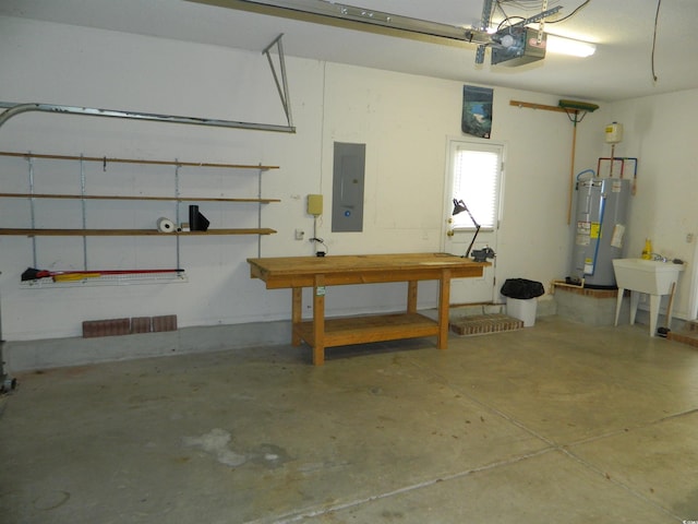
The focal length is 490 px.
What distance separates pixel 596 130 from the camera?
6.44 m

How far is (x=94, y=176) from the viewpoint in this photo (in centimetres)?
414

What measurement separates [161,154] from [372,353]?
262cm

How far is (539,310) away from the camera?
6.27 metres

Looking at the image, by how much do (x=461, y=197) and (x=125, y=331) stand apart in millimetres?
3784

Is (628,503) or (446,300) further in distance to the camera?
(446,300)

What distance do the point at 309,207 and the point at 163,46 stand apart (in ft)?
6.17

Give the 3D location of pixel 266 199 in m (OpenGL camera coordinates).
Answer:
(-0.78, 0.59, -4.66)

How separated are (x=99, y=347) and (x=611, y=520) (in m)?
3.87

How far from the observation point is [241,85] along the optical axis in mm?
4547

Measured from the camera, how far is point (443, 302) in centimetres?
486

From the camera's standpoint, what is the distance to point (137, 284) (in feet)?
14.3

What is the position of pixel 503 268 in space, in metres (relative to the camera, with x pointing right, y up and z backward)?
(1.90, -0.07, -6.10)

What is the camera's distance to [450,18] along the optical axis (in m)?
3.58

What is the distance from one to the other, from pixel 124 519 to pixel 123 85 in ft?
11.0

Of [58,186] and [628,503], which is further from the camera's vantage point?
[58,186]

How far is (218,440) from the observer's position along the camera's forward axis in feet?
9.79

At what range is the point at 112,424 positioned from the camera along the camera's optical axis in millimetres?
3146

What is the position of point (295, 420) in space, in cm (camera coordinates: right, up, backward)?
(-36, -105, -328)

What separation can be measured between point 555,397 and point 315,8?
3.20 m

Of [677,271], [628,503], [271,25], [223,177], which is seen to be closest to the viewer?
[628,503]

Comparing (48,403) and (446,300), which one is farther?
(446,300)

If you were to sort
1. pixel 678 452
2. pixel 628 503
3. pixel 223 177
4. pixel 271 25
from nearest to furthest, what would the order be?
pixel 628 503 → pixel 678 452 → pixel 271 25 → pixel 223 177
